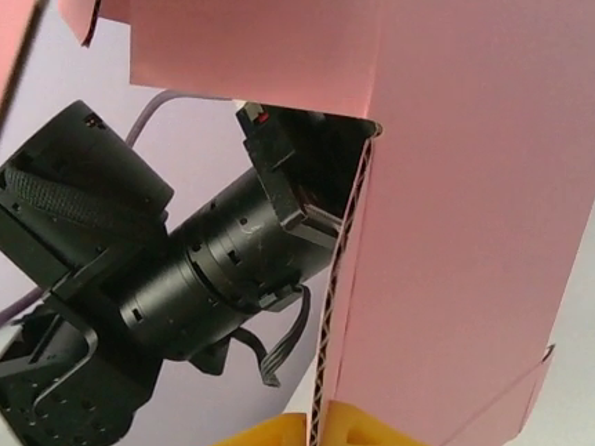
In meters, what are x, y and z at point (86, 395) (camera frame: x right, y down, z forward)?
(-0.104, 0.085, 0.264)

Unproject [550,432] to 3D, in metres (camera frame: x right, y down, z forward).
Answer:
(0.167, 0.138, 0.349)

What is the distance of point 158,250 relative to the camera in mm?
255

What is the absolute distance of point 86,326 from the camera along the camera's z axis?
25.6 centimetres

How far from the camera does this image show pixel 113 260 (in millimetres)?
243

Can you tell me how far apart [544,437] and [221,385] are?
48.2 centimetres

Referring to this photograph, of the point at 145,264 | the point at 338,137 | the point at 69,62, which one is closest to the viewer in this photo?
the point at 338,137

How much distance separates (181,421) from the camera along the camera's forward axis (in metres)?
0.726

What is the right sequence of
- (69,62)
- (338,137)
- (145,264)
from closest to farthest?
(338,137) → (145,264) → (69,62)

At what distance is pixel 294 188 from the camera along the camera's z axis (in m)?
0.221

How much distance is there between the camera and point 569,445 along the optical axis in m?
0.331

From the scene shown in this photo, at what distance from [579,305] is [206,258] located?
289 millimetres

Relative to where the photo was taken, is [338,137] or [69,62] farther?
[69,62]

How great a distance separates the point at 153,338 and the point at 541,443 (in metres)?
0.262

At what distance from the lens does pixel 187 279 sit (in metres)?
0.252

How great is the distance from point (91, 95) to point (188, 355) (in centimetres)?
49.9

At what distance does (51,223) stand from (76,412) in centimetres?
10.2

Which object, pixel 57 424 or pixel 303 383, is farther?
pixel 303 383

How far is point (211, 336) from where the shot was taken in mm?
268

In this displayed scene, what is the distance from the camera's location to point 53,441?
278 millimetres

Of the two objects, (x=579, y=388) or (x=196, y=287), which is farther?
(x=579, y=388)

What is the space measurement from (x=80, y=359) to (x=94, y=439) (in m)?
0.047

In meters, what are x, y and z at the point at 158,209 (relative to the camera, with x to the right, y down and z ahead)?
(-0.065, -0.006, 0.252)
